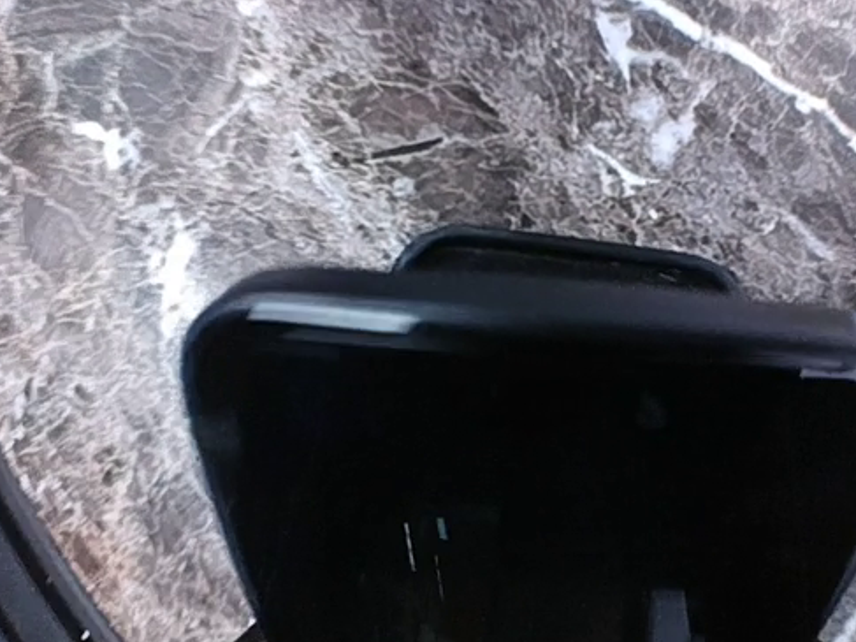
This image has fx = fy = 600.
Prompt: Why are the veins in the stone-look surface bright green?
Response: They aren't green, the veins are white.

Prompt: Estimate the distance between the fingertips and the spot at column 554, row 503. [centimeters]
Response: 5.2 cm.

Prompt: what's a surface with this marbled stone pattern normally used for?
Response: countertops, tabletops or flooring

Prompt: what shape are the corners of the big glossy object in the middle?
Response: The visible upper-left corner is rounded.

